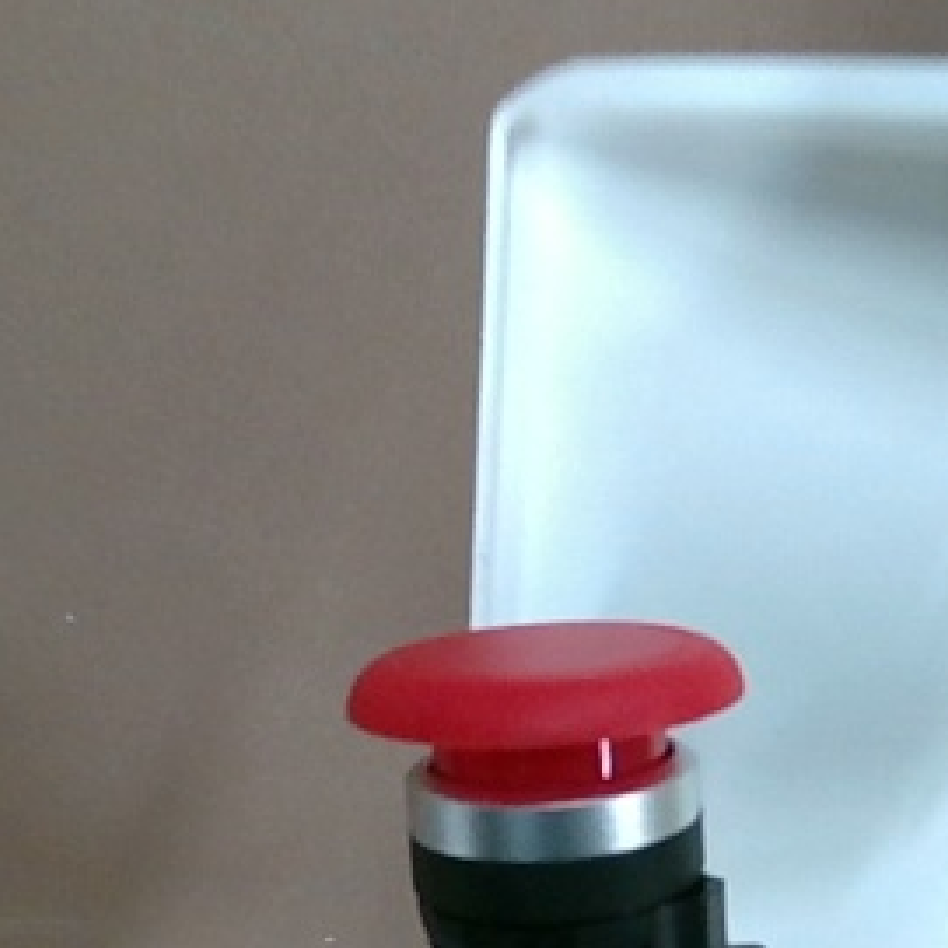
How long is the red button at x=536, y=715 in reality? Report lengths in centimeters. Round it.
Approx. 4 cm.

